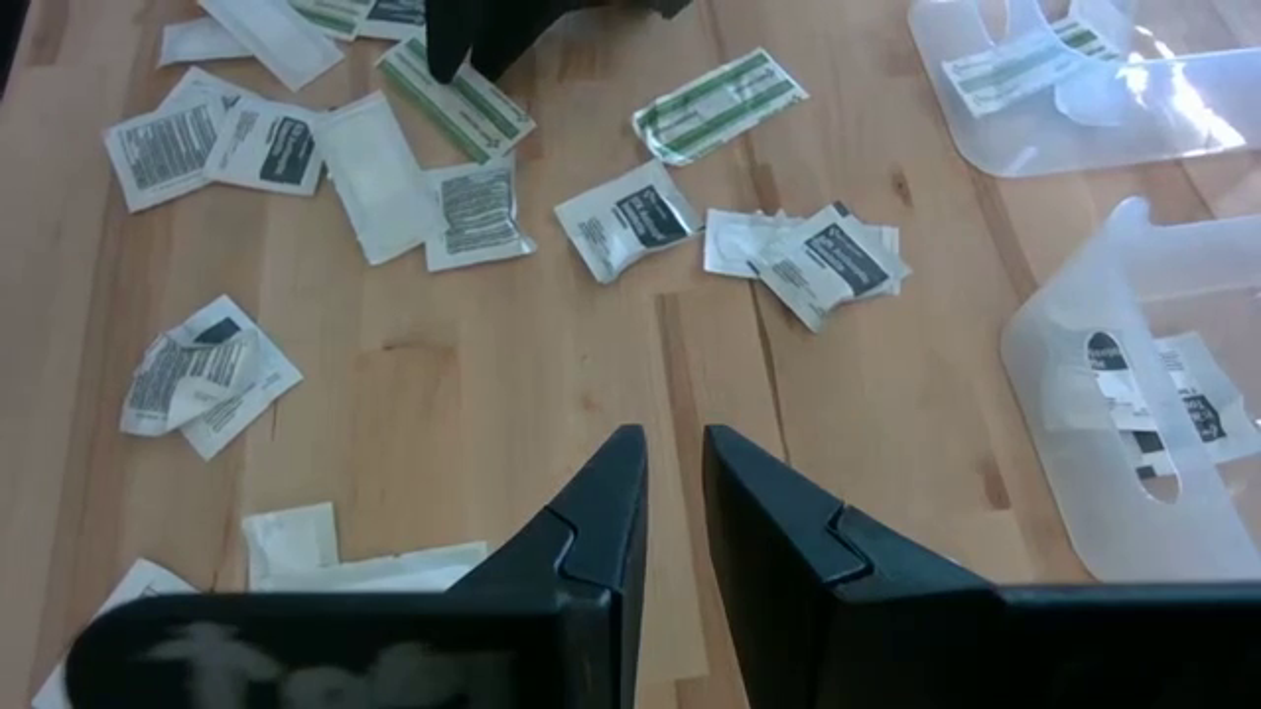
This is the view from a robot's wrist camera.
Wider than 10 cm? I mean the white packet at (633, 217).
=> no
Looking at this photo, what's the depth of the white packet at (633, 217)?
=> approximately 30.2 cm
